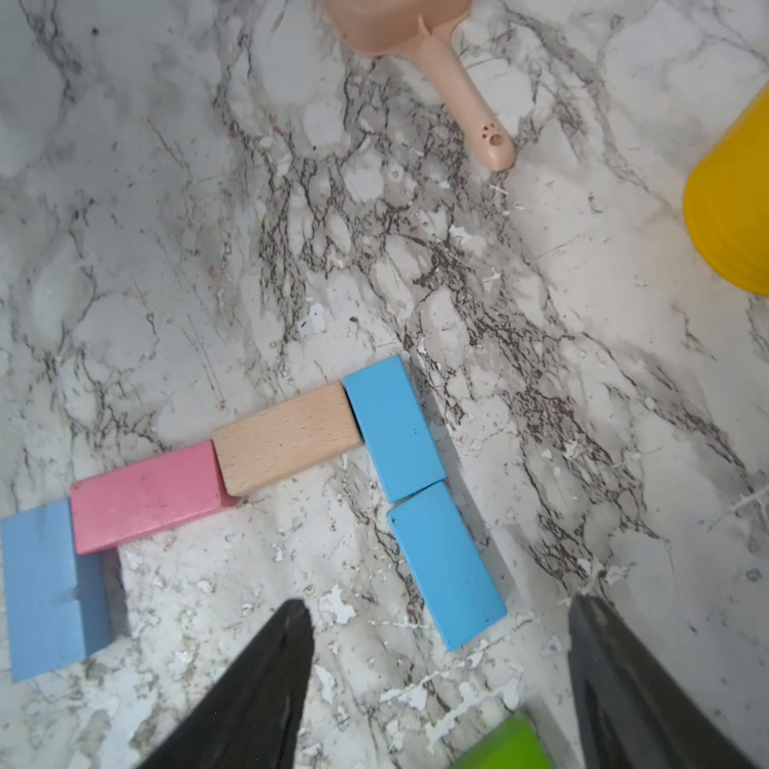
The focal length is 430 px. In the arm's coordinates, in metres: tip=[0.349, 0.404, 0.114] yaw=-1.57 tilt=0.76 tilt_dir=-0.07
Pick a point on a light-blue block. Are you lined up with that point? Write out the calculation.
Light-blue block: at (464, 602)
Spot straight below the gripper: (420, 576)
Error right in the image ≈ 0.018 m
Error up in the image ≈ -0.010 m
Image right, in the arm's axes = (cos(yaw), sin(yaw)) = (cos(-1.57), sin(-1.57)) = (0.001, -1.000)
Image up, in the arm's axes = (-sin(yaw), cos(yaw)) = (1.000, 0.001)
Move = error right × image right + error up × image up = 0.018 × (0.001, -1.000) + (-0.010) × (1.000, 0.001) = (-0.010, -0.018) m
Goal = tip + move = (0.349, 0.404) + (-0.010, -0.018) = (0.339, 0.386) m
Length of the move = √((-0.010)² + (-0.018)²) = 0.021 m
Lined up (within 0.02 m)? 0.021 ≥ 0.02, so no
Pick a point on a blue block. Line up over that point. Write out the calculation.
Blue block: at (387, 412)
Spot straight below the gripper: (420, 576)
Error right in the image ≈ -0.016 m
Error up in the image ≈ 0.065 m
Image right, in the arm's axes = (cos(yaw), sin(yaw)) = (cos(-1.57), sin(-1.57)) = (0.001, -1.000)
Image up, in the arm's axes = (-sin(yaw), cos(yaw)) = (1.000, 0.001)
Move = error right × image right + error up × image up = -0.016 × (0.001, -1.000) + 0.065 × (1.000, 0.001) = (0.065, 0.016) m
Goal = tip + move = (0.349, 0.404) + (0.065, 0.016) = (0.414, 0.420) m
Length of the move = √(0.065² + 0.016²) = 0.067 m
Lined up to begin with (within 0.02 m)? 0.067 ≥ 0.02, so no
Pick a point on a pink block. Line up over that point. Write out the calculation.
Pink block: at (161, 492)
Spot straight below the gripper: (420, 576)
Error right in the image ≈ -0.112 m
Error up in the image ≈ 0.031 m
Image right, in the arm's axes = (cos(yaw), sin(yaw)) = (cos(-1.57), sin(-1.57)) = (0.001, -1.000)
Image up, in the arm's axes = (-sin(yaw), cos(yaw)) = (1.000, 0.001)
Move = error right × image right + error up × image up = -0.112 × (0.001, -1.000) + 0.031 × (1.000, 0.001) = (0.031, 0.112) m
Goal = tip + move = (0.349, 0.404) + (0.031, 0.112) = (0.380, 0.516) m
Length of the move = √(0.031² + 0.112²) = 0.116 m
Lined up to begin with (within 0.02 m)? 0.116 ≥ 0.02, so no
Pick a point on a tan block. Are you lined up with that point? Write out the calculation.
Tan block: at (302, 430)
Spot straight below the gripper: (420, 576)
Error right in the image ≈ -0.054 m
Error up in the image ≈ 0.056 m
Image right, in the arm's axes = (cos(yaw), sin(yaw)) = (cos(-1.57), sin(-1.57)) = (0.001, -1.000)
Image up, in the arm's axes = (-sin(yaw), cos(yaw)) = (1.000, 0.001)
Move = error right × image right + error up × image up = -0.054 × (0.001, -1.000) + 0.056 × (1.000, 0.001) = (0.056, 0.054) m
Goal = tip + move = (0.349, 0.404) + (0.056, 0.054) = (0.405, 0.458) m
Length of the move = √(0.056² + 0.054²) = 0.078 m
Lined up (within 0.02 m)? 0.078 ≥ 0.02, so no
